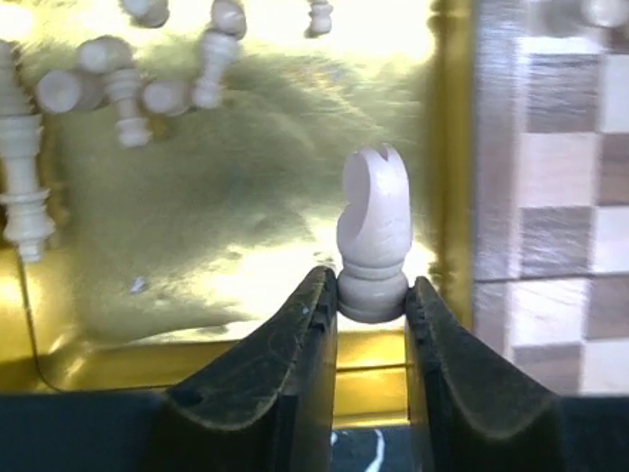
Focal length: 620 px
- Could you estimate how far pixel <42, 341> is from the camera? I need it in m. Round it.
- Looks like 0.26 m.
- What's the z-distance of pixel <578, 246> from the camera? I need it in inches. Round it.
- It's about 9 in away.
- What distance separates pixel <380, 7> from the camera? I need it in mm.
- Roughly 235 mm.
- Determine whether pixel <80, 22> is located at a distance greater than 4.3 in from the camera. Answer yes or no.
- yes
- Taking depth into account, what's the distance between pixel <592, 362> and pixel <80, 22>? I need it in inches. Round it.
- Approximately 10 in.
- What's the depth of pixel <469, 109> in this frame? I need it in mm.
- It's about 200 mm away.
